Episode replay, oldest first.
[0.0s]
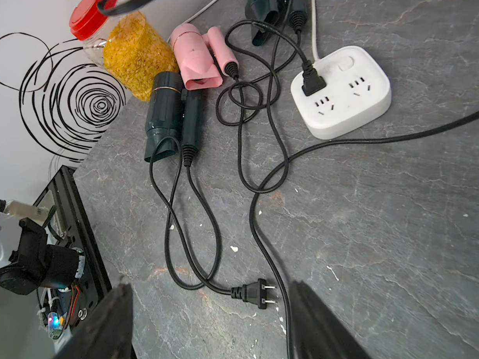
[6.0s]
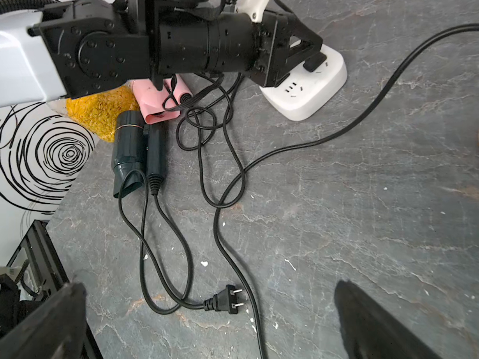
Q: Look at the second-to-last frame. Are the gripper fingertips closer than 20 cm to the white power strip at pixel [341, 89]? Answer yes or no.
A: no
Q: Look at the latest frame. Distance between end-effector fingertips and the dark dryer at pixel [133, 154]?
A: 40.9 cm
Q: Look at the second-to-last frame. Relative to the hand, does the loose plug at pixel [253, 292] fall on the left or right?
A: right
